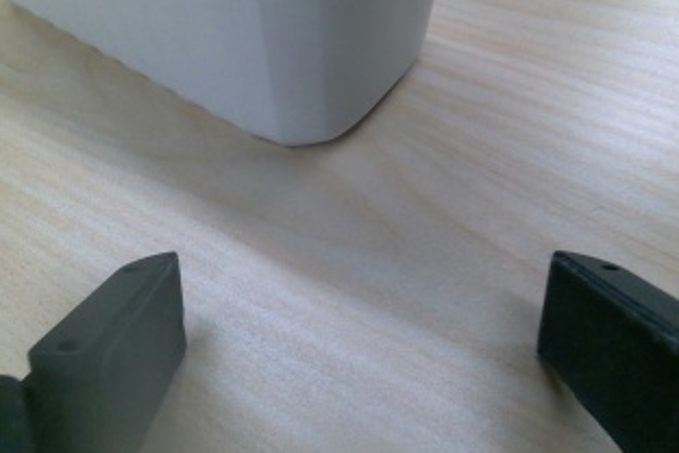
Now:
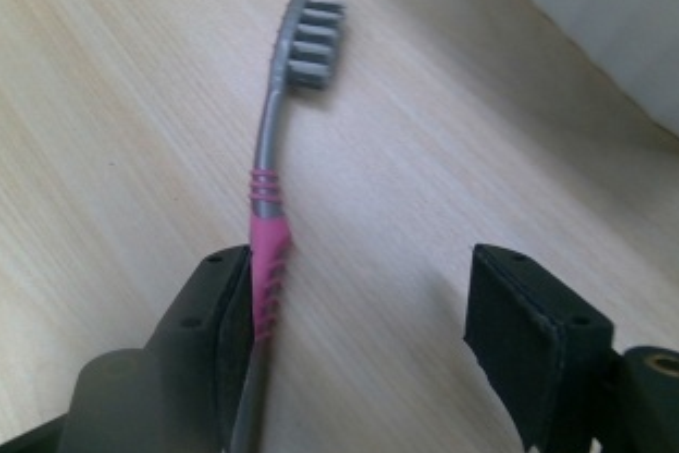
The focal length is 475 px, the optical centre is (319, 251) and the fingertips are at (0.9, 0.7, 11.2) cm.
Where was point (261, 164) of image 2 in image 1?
out of view
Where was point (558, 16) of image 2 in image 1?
[147, 71]
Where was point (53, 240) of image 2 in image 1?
out of view
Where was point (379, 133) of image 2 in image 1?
out of view
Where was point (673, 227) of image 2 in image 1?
[293, 221]
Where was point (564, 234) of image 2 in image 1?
[183, 255]
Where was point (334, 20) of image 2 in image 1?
out of view
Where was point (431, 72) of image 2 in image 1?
[39, 142]
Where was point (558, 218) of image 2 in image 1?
[175, 242]
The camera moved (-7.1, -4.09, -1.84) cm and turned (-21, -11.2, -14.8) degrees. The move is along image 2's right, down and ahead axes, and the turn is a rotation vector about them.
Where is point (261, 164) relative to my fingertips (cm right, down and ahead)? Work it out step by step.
Same point in image 1: out of view, so can't triangulate
Depth ≈ 13.9 cm
Right of the camera = (x - centre x) * depth / focal length = (261 - 319) * 13.9 / 475 = -1.7 cm
Down from the camera = (y - centre y) * depth / focal length = (164 - 251) * 13.9 / 475 = -2.5 cm
Offset = (right, down, depth) - fingertips = (-1.7, -2.5, 13.9) - (0.9, 0.7, 11.2) = (-2.6, -3.2, 2.7) cm
Would closing now pinch that exact spot? no
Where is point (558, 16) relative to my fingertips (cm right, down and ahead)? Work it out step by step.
Same point in image 1: (147, 71)
Lens distortion: small
Without the rotation = (147, 71) rotated by (21, 11.2, 14.8) degrees = (303, -194)
Shift in x = 303 - 558 = -255 px
Pixels from centre = 303 - 319 = -16 px
Depth = (focal length * move right - pixels from centre * move ahead) / shift = (475 * (-7.1) - (-16) * (-1.84)) / (-255) = (-3372.5 - 29.44) / (-255) = -3401.94 / (-255) = 13.3 cm
Right of the camera ≈ 6.8 cm
Down from the camera ≈ -6.7 cm
Offset = (right, down, depth) - fingertips = (6.8, -6.7, 13.3) - (0.9, 0.7, 11.2) = (5.9, -7.4, 2.1) cm
Would closing now pinch that exact spot? no
